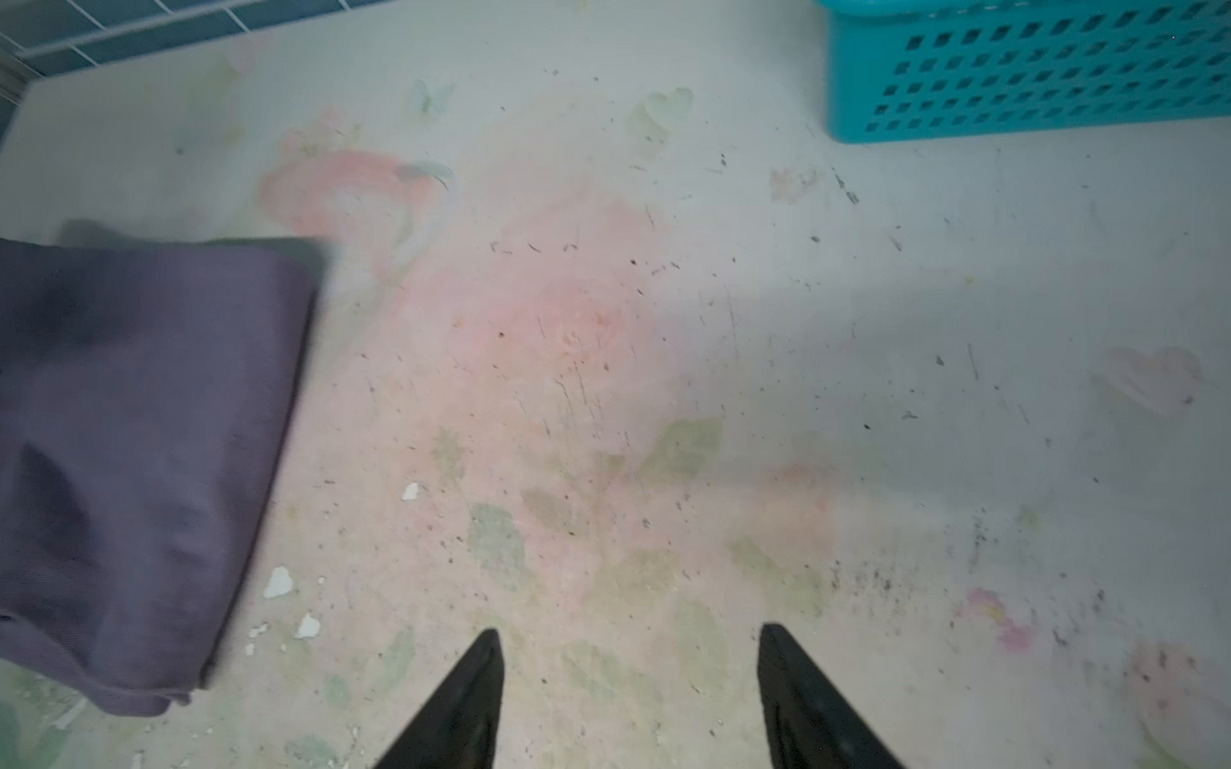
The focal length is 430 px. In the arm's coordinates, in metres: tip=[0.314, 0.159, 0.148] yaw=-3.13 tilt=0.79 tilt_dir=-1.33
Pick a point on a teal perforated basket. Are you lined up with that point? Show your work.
Teal perforated basket: pixel (942, 70)
Spot straight below the gripper: (683, 583)
Offset right in the picture ≈ 0.133 m
Offset up in the picture ≈ 0.213 m
Picture right, in the arm's axes = (cos(yaw), sin(yaw)) = (cos(-3.13), sin(-3.13)) = (-1.000, -0.012)
Picture up, in the arm's axes = (-sin(yaw), cos(yaw)) = (0.012, -1.000)
Move = offset right * picture right + offset up * picture up = 0.133 * (-1.000, -0.012) + 0.213 * (0.012, -1.000) = (-0.130, -0.215) m
Target = tip + move = (0.314, 0.159) + (-0.130, -0.215) = (0.184, -0.056) m
Distance to move = sqrt((-0.130)^2 + (-0.215)^2) = 0.251 m
Lined up (within 0.02 m)? 0.251 >= 0.02, so no
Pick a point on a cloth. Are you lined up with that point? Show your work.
Cloth: pixel (151, 345)
Spot straight below the gripper: (683, 583)
Offset right in the picture ≈ -0.392 m
Offset up in the picture ≈ 0.150 m
Picture right, in the arm's axes = (cos(yaw), sin(yaw)) = (cos(-3.13), sin(-3.13)) = (-1.000, -0.012)
Picture up, in the arm's axes = (-sin(yaw), cos(yaw)) = (0.012, -1.000)
Move = offset right * picture right + offset up * picture up = -0.392 * (-1.000, -0.012) + 0.150 * (0.012, -1.000) = (0.394, -0.145) m
Target = tip + move = (0.314, 0.159) + (0.394, -0.145) = (0.708, 0.014) m
Distance to move = sqrt(0.394^2 + (-0.145)^2) = 0.420 m
Lined up (within 0.02 m)? 0.420 >= 0.02, so no
